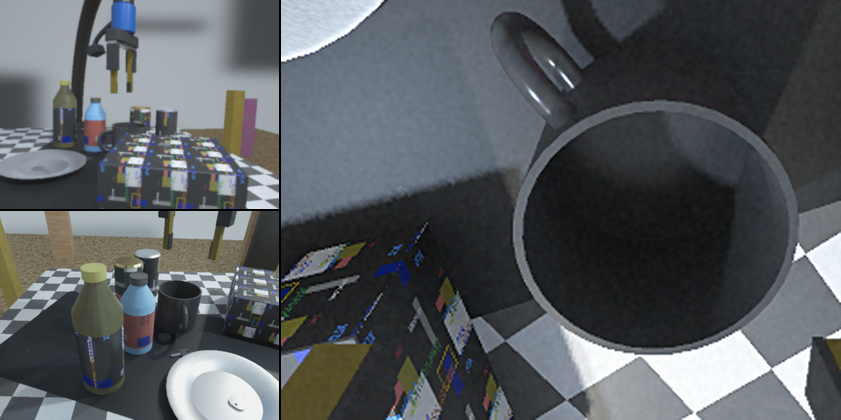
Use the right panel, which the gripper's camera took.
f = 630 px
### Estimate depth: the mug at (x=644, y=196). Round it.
28 cm

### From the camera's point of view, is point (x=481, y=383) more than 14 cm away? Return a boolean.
true

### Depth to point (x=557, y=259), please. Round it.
24 cm

